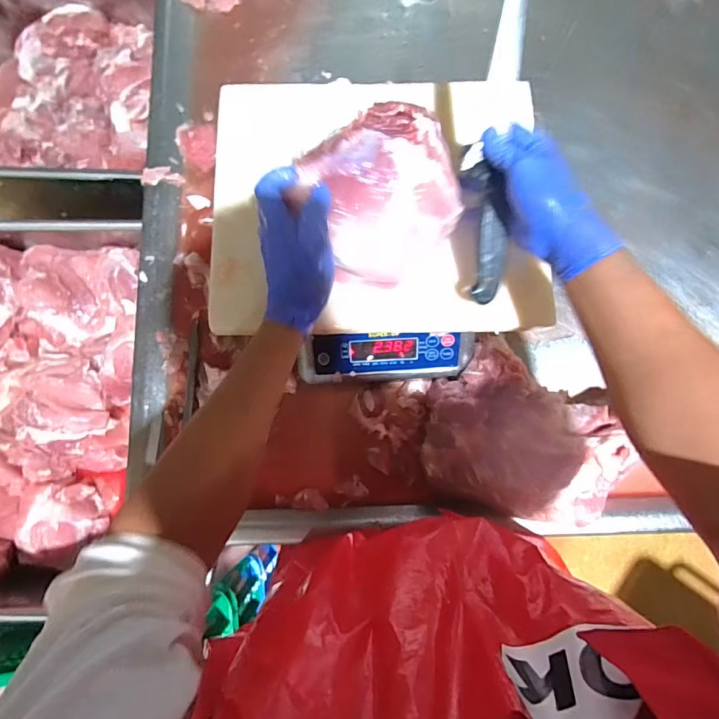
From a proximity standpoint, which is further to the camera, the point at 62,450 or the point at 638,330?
the point at 62,450

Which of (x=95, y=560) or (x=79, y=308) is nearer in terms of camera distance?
(x=95, y=560)

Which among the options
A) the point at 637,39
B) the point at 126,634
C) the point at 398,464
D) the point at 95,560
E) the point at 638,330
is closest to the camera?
the point at 126,634

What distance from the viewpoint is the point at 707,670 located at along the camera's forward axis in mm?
182

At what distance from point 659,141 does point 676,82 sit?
0.107 m

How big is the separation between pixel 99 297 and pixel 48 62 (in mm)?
821

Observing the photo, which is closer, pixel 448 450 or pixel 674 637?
pixel 674 637

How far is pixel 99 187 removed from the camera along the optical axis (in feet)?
2.869

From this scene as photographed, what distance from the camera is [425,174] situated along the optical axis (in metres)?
0.391

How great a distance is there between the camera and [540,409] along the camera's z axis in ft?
1.687

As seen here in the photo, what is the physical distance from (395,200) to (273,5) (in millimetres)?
562

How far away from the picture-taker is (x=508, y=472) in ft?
1.692

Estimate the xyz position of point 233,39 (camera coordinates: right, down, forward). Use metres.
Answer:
(-0.196, -0.498, 0.692)

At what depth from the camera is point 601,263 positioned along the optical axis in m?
0.348

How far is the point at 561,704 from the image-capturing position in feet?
0.675

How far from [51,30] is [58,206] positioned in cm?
62.1

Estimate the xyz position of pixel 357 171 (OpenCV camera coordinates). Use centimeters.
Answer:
(-0.1, -16.2, 38.3)

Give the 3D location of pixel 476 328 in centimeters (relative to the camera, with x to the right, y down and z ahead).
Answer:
(12.8, -3.4, 48.5)

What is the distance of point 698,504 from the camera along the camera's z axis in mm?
308

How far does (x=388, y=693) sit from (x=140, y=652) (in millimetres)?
129

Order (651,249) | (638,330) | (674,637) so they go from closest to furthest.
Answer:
(674,637), (638,330), (651,249)

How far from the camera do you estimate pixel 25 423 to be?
775 mm

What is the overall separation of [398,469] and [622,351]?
322 millimetres
